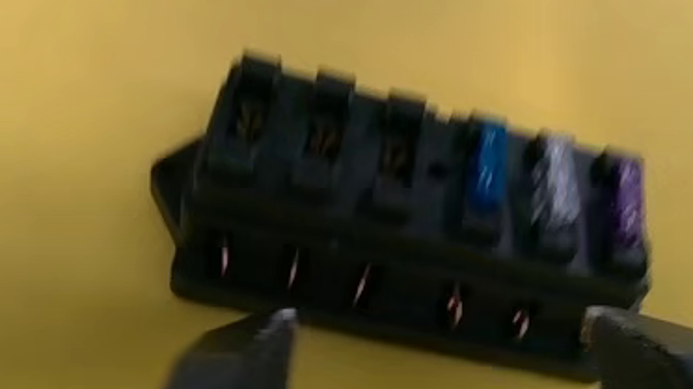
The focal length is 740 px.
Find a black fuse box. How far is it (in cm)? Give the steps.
Position in the image: (395, 220)
Edges: (157, 163), (647, 267)
Apparent span = sqrt((647 - 157)**2 + (267 - 163)**2) = 501 px
Actual span ~ 10.0 cm
Depth = focal length * actual span / apparent span = 740 * 10.0 / 501 = 14.8 cm
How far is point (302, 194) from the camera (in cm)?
13.4
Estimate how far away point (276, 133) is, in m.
0.141
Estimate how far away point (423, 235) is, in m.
0.136
